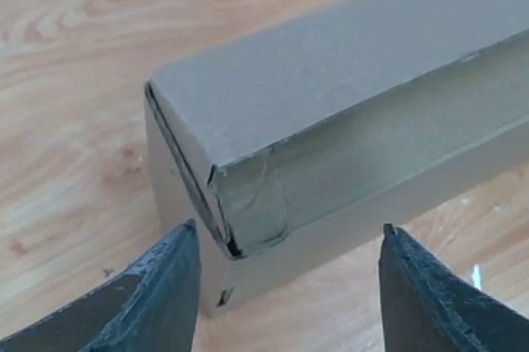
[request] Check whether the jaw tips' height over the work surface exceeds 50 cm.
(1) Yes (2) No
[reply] 2
